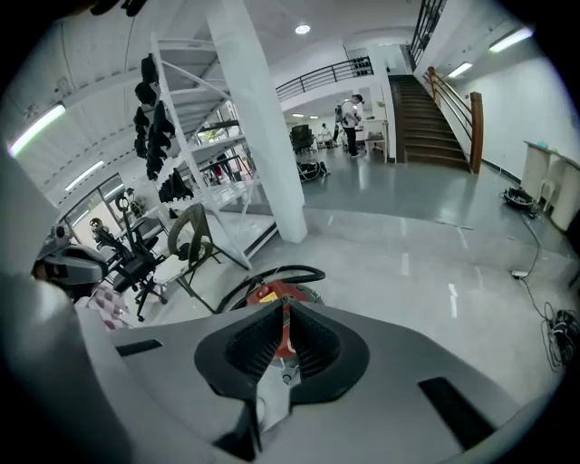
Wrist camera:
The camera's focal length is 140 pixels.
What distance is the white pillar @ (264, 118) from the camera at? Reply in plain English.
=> From the lens, the white pillar @ (264, 118) is about 75.7 cm away.
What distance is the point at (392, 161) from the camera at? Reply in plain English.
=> From the lens, the point at (392, 161) is about 185.1 cm away.
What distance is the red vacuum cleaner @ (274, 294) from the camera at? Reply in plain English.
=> From the lens, the red vacuum cleaner @ (274, 294) is about 46.6 cm away.
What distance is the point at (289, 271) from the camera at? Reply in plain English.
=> From the lens, the point at (289, 271) is about 106.5 cm away.
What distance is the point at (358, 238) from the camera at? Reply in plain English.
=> From the lens, the point at (358, 238) is about 109.2 cm away.
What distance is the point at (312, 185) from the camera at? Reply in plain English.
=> From the lens, the point at (312, 185) is about 172.6 cm away.
